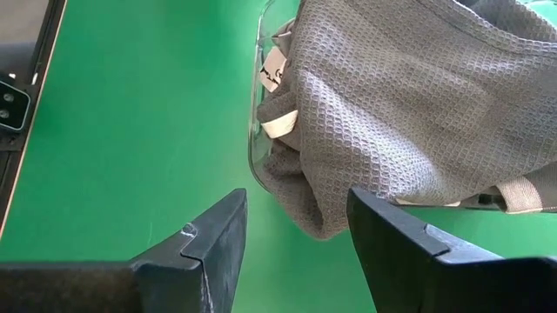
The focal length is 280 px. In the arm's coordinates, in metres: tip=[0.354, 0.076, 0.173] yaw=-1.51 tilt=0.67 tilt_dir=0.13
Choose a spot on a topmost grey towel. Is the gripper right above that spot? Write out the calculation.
Topmost grey towel: pixel (419, 86)
Going straight down, the gripper lands at: (302, 218)
Offset right in the picture ≈ 0.075 m
Offset up in the picture ≈ 0.082 m
Picture right, in the arm's axes = (cos(yaw), sin(yaw)) = (cos(-1.51), sin(-1.51)) = (0.061, -0.998)
Picture up, in the arm's axes = (-sin(yaw), cos(yaw)) = (0.998, 0.061)
Move = offset right × picture right + offset up × picture up = 0.075 × (0.061, -0.998) + 0.082 × (0.998, 0.061) = (0.086, -0.070) m
Target = tip + move = (0.354, 0.076) + (0.086, -0.070) = (0.440, 0.006) m
Length of the move = √(0.086² + (-0.070)²) = 0.111 m
Lined up (within 0.02 m)? 0.111 ≥ 0.02, so no
